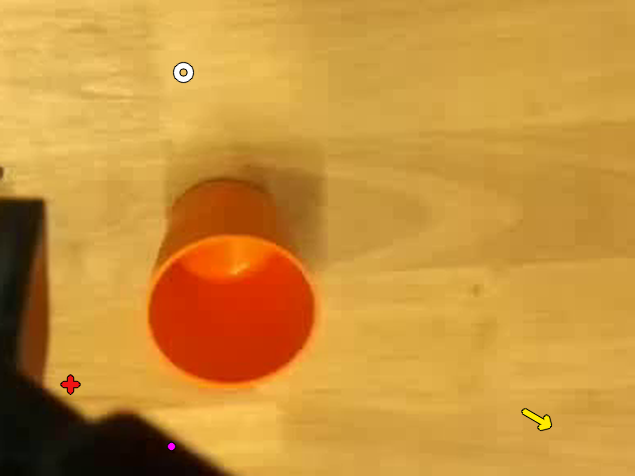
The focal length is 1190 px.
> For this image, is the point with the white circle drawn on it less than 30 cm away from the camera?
No.
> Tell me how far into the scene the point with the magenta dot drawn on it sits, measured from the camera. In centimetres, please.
About 9.7 cm.
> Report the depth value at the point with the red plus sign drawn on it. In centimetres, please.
About 64.8 cm.
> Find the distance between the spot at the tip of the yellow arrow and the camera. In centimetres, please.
About 68.8 cm.
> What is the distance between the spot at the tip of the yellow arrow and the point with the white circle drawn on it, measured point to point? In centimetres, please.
About 28.5 cm.
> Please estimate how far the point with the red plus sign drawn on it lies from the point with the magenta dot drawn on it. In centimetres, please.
About 56.8 cm.
